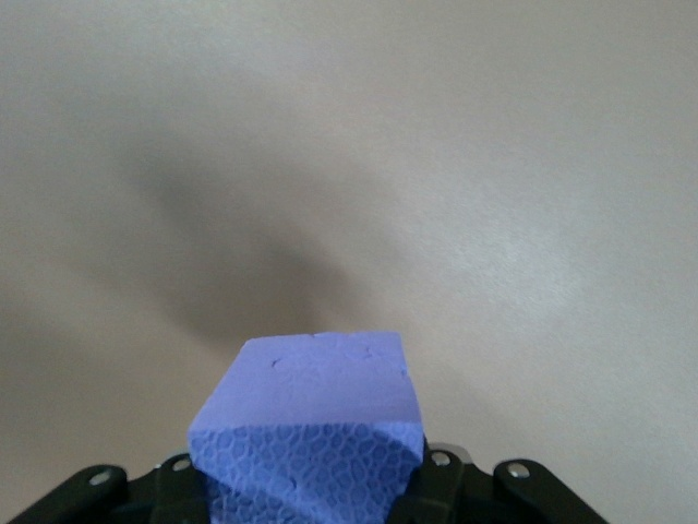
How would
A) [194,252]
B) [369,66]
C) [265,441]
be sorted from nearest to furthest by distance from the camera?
[265,441], [369,66], [194,252]

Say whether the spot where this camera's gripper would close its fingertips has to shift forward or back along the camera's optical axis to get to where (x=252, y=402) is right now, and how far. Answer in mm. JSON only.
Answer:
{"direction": "back", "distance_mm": 50}

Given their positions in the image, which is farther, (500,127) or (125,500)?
(500,127)

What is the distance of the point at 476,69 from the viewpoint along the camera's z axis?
22.8 cm

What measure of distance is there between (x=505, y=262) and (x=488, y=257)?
11 millimetres

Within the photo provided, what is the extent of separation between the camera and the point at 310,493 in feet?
0.344

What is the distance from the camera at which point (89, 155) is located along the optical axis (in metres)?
0.246

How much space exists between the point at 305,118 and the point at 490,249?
0.129m

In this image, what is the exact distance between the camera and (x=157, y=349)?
0.263m

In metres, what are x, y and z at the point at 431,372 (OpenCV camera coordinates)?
(0.049, 0.066, 0.257)

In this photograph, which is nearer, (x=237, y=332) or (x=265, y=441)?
(x=265, y=441)

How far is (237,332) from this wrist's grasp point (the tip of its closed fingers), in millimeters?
114

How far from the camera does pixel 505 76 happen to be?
22.8 cm

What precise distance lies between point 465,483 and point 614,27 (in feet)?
0.792

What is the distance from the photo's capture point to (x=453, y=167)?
23.7cm

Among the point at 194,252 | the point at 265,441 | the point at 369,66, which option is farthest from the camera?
the point at 194,252

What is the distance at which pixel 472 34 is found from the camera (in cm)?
22.6

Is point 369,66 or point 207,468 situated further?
point 369,66

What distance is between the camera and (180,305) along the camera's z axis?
25.8 cm

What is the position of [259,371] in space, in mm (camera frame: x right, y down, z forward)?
(-29, 33, 130)

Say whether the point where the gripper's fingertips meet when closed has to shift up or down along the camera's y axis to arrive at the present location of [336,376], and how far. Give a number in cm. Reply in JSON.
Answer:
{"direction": "up", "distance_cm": 2.6}

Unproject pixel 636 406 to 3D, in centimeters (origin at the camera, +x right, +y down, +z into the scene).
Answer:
(17.2, 8.6, 25.3)

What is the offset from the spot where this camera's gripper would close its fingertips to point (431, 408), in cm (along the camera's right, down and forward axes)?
(6.0, 3.0, 9.6)

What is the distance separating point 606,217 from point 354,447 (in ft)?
0.686

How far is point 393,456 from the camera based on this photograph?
0.340ft

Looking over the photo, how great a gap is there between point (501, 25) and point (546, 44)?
0.027 meters
